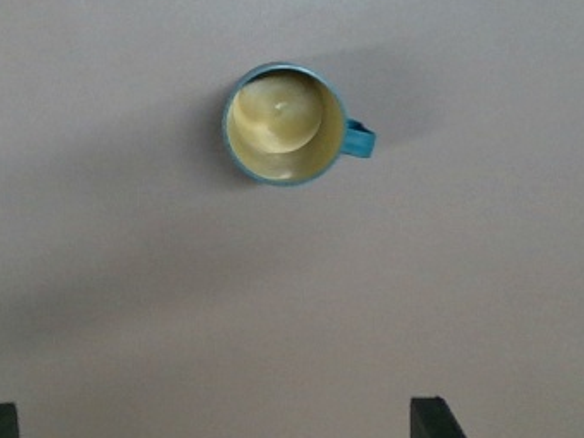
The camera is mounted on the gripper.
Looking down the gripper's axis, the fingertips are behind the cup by 38.4 centimetres.
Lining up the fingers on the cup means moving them 3.7 centimetres right and 4.6 centimetres up.
